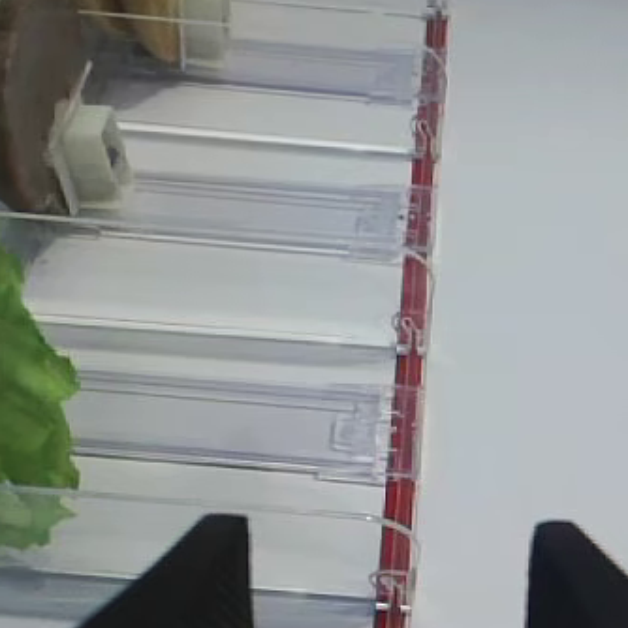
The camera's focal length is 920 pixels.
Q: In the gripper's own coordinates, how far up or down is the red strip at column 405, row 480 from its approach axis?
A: The TCP, moving up or down in the tool frame to center on the red strip at column 405, row 480, needs to go 3.4 inches down.
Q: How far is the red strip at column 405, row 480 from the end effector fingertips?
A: The distance from the fingertips to the red strip at column 405, row 480 is 8.1 inches.
